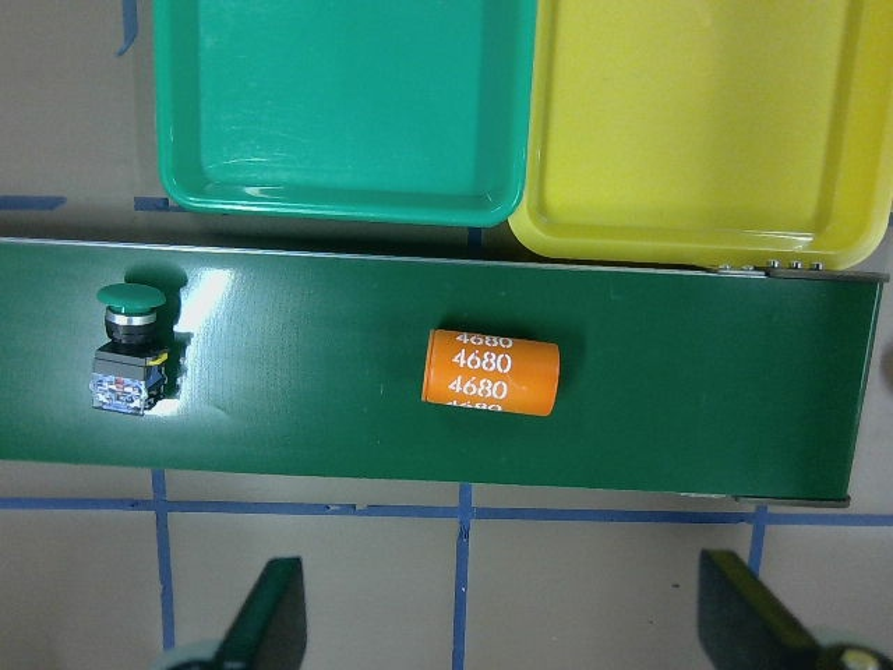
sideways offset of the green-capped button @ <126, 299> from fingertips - 21 centimeters to the left
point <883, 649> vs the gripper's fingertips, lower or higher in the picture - lower
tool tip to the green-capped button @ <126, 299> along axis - 25 centimeters
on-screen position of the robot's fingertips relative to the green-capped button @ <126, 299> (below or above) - below
